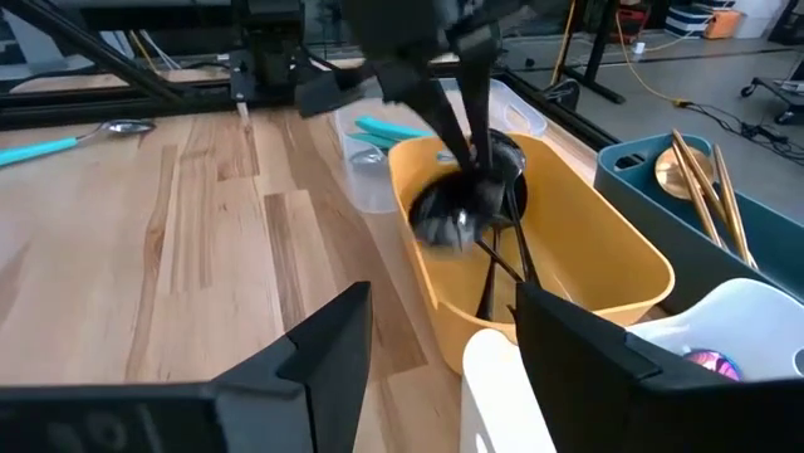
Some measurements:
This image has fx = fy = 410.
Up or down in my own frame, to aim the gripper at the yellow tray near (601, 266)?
down
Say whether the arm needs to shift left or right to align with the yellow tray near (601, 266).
right
